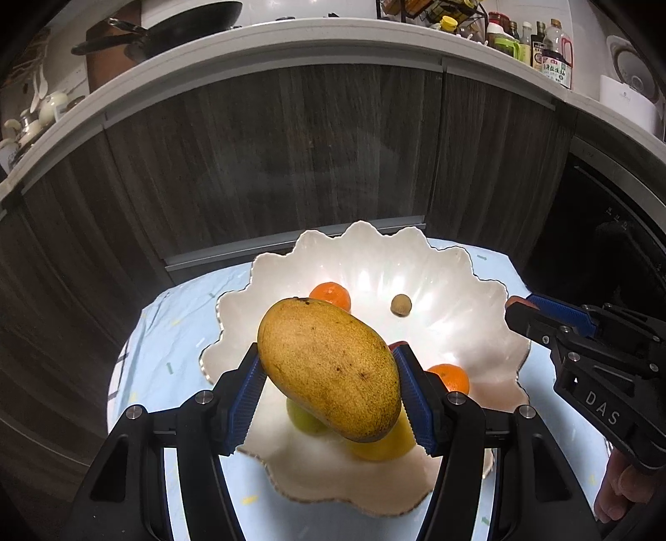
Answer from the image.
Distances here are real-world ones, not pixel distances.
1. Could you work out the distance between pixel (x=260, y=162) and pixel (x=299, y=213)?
123 millimetres
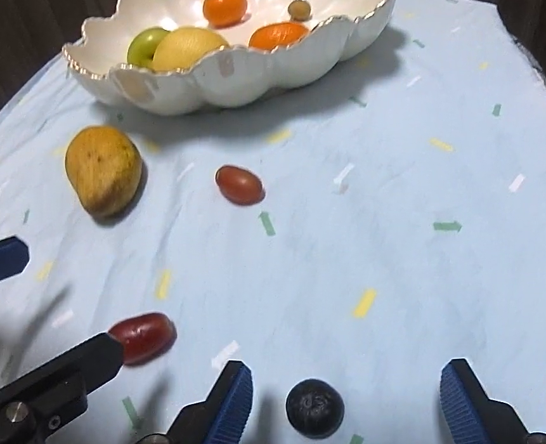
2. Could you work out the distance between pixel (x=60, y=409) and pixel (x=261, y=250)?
117 millimetres
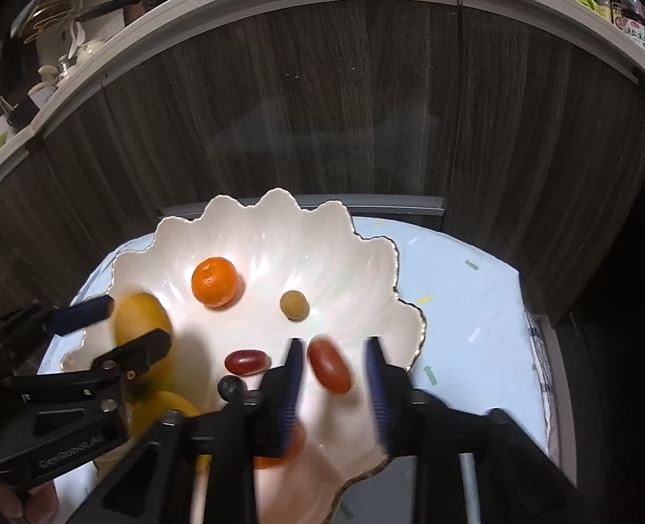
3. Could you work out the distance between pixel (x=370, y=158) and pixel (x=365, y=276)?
253 millimetres
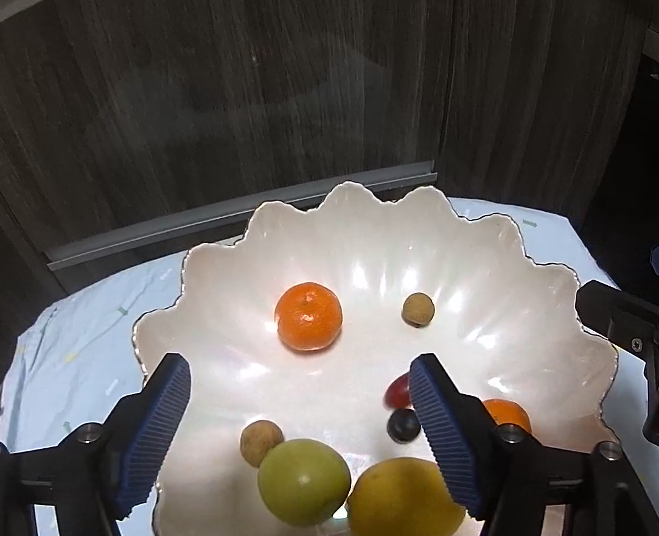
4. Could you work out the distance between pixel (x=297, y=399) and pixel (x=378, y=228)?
134 millimetres
